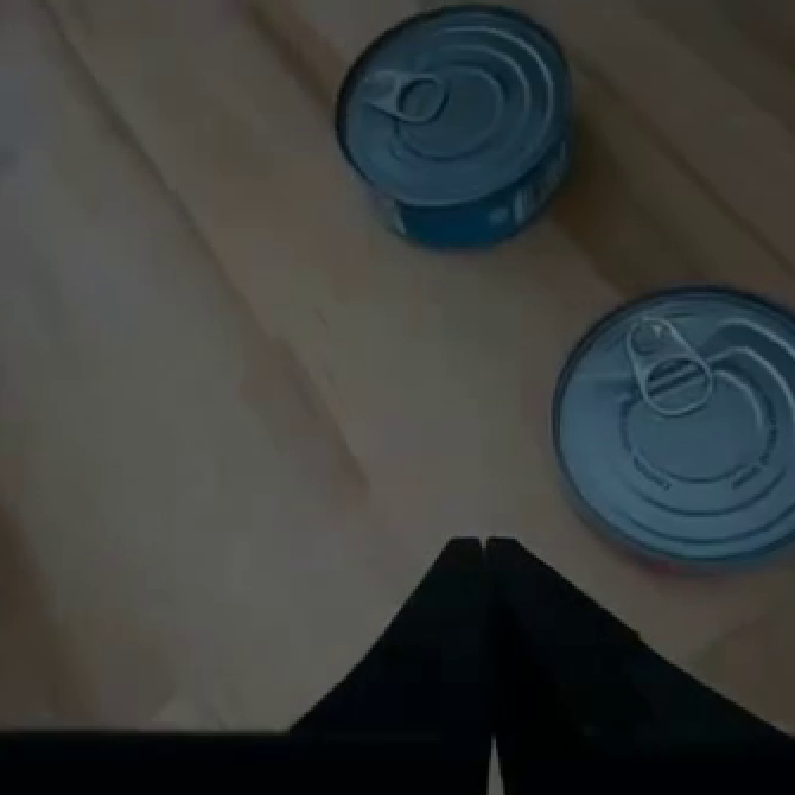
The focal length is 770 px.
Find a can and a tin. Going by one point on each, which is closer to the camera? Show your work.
Can: pixel (454, 105), depth ≈ 27.5 cm
Tin: pixel (706, 428), depth ≈ 22.5 cm
Compare the depths: 22.5 < 27.5
Closer to the camera: tin
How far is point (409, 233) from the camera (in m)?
0.286
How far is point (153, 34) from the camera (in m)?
0.360
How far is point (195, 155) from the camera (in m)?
0.333
